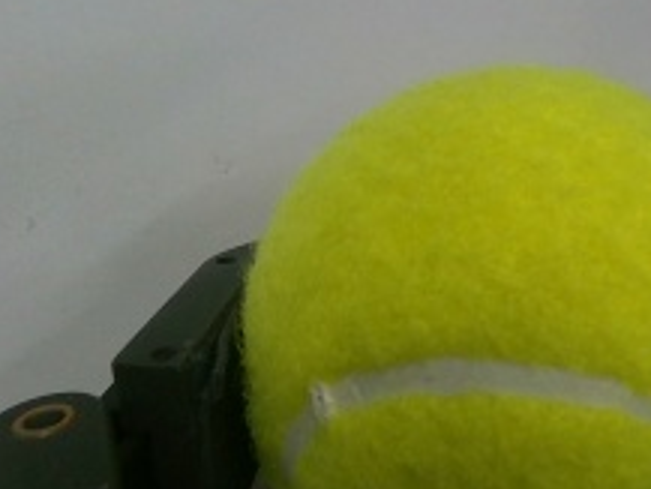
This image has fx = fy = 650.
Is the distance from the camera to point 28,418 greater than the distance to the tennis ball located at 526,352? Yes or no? yes
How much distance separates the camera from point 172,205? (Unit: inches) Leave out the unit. 4.9
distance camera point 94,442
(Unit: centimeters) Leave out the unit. 6.7
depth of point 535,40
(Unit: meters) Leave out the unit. 0.153
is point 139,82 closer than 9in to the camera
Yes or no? yes
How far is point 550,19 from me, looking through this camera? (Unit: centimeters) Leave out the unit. 15.6
